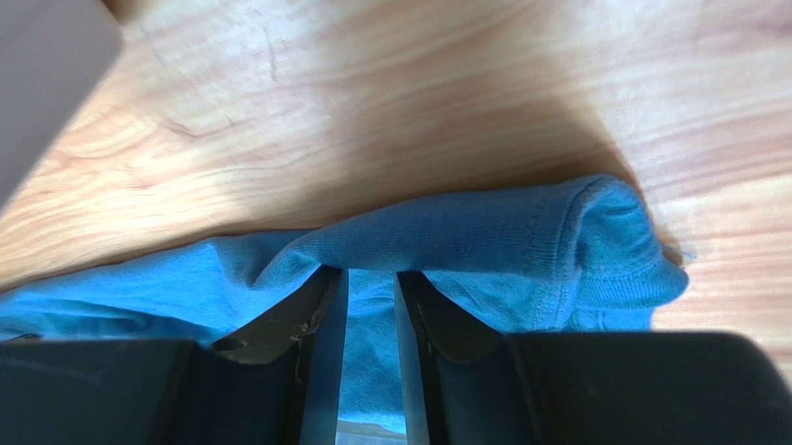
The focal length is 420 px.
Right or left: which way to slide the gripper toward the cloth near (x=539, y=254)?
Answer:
right
